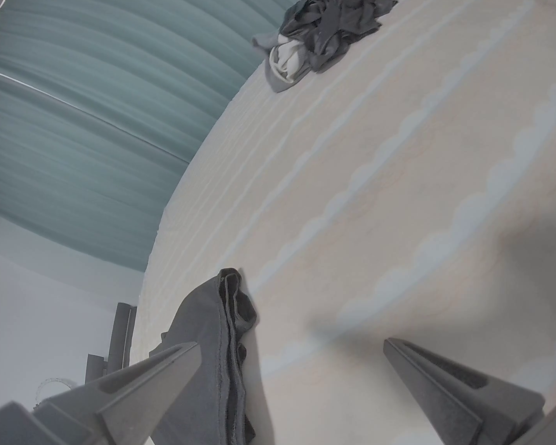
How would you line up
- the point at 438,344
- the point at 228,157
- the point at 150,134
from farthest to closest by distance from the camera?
the point at 150,134, the point at 228,157, the point at 438,344

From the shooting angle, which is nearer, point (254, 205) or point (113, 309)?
point (254, 205)

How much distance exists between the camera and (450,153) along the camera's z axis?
9.4 cm

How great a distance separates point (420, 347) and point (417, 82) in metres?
0.195

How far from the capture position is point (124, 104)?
1158 millimetres

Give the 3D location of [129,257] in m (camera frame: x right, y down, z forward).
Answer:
(-1.771, 0.371, 2.059)

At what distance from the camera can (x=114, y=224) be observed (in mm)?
1751

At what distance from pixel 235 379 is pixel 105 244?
2569mm

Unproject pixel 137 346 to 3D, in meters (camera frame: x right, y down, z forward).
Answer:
(-0.550, 0.457, 0.593)

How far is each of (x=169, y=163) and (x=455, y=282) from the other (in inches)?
72.96

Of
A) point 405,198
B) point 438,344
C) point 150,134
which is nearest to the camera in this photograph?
point 438,344

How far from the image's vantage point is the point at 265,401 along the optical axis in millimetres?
117

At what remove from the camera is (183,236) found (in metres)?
0.518

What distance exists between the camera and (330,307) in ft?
0.385

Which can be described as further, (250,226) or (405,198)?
(250,226)

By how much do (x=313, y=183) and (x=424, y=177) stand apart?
0.097m

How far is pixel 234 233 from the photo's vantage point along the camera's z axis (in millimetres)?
269

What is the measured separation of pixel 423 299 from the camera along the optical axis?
7.9 cm

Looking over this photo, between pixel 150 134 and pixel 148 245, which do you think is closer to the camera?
pixel 150 134

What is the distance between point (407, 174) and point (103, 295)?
2754mm

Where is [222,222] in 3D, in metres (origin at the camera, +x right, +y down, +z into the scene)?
(-0.090, -0.001, 0.320)

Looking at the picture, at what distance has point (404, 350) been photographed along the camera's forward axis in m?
0.065

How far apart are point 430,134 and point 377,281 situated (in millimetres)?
104
